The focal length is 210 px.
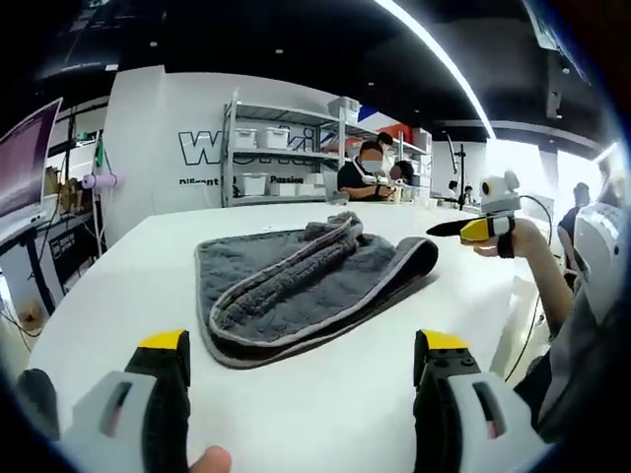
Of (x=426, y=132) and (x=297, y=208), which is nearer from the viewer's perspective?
(x=297, y=208)

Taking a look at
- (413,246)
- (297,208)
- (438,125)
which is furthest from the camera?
(438,125)

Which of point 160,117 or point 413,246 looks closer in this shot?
point 413,246

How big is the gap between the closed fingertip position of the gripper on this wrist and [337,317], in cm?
7.8

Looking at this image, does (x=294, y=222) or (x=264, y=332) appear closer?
(x=264, y=332)

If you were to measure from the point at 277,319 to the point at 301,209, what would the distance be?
0.892 m

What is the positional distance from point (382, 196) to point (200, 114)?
2.675 metres

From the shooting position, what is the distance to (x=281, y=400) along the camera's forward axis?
11.4 cm

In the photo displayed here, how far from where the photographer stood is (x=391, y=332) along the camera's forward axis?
0.187 meters

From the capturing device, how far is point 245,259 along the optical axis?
1.100 ft

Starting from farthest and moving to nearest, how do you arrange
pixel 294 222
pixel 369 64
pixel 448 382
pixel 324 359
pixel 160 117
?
pixel 369 64, pixel 160 117, pixel 294 222, pixel 324 359, pixel 448 382

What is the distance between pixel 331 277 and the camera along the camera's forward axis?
0.891 ft

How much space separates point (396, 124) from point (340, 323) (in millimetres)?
6280

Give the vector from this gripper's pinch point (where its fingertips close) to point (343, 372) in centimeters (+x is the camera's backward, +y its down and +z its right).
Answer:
(-1.7, 5.7, 2.8)

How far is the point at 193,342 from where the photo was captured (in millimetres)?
159

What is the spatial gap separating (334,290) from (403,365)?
12.2 cm

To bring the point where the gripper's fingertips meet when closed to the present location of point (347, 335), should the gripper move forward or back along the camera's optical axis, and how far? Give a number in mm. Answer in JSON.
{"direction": "forward", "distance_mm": 63}

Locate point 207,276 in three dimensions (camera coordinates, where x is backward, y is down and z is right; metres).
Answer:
(-0.269, 0.054, -0.149)

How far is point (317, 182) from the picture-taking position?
116.48 inches

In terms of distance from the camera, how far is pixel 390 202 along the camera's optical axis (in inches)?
66.74

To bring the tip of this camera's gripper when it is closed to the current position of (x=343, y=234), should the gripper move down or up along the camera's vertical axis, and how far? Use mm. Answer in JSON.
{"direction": "up", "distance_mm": 58}

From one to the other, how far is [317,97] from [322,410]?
4.239 m

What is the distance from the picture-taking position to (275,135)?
7.602 ft

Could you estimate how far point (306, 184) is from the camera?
289.3cm

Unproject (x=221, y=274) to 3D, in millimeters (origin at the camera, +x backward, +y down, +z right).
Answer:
(-277, 51, -129)

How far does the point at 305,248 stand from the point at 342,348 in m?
0.140

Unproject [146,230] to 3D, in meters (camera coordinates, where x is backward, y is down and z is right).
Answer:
(-0.590, -0.033, -0.607)
